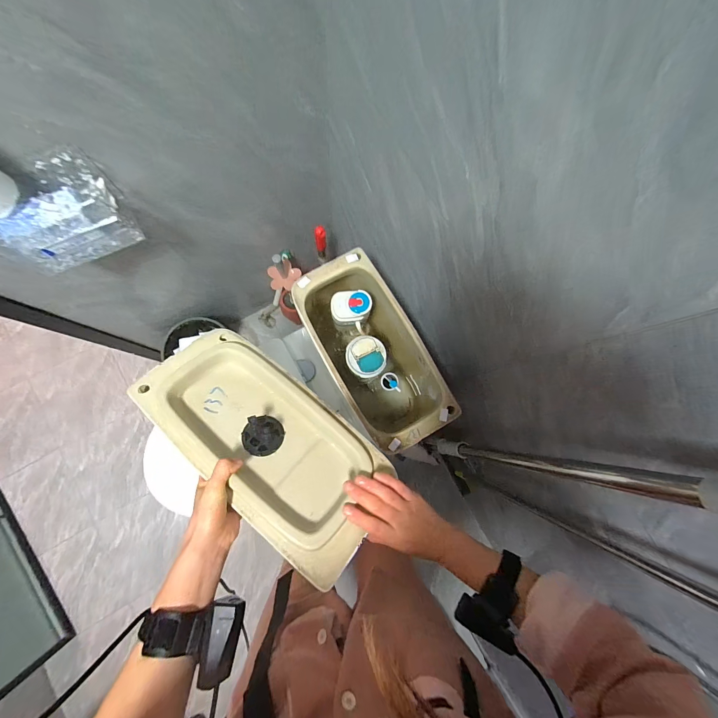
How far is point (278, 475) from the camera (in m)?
0.451
